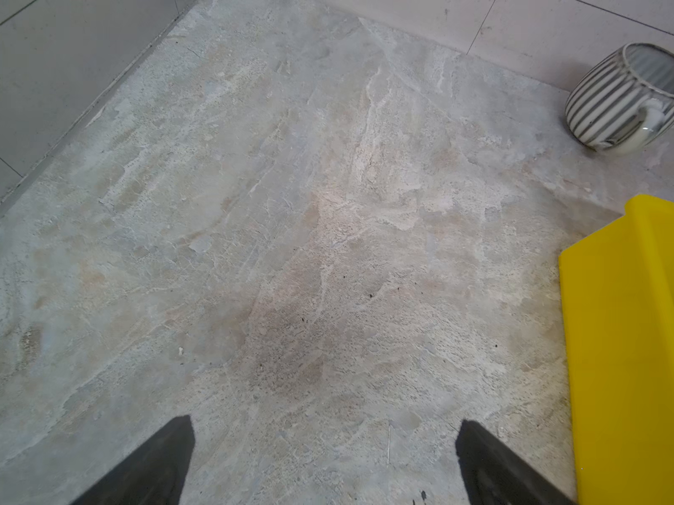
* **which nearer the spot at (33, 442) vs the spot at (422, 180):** The spot at (33, 442)
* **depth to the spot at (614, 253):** 21.7 cm
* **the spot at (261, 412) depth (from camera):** 17.9 cm
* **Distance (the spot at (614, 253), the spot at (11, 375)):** 41.5 cm
